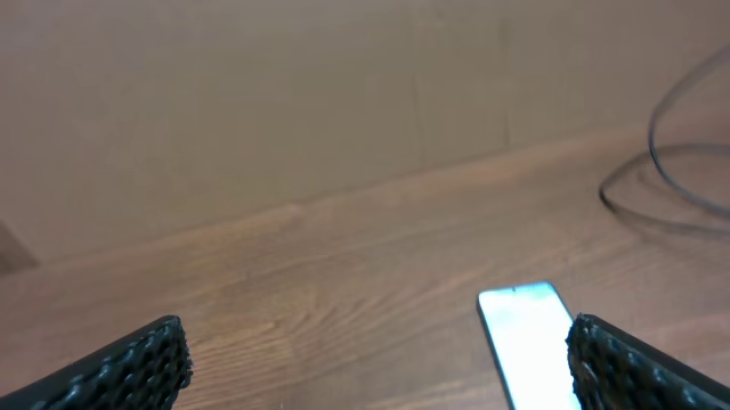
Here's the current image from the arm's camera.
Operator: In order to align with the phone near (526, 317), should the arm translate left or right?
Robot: Right
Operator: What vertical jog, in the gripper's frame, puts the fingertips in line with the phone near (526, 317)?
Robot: Down by 17.0 centimetres
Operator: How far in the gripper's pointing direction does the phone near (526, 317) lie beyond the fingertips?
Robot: 19.0 centimetres
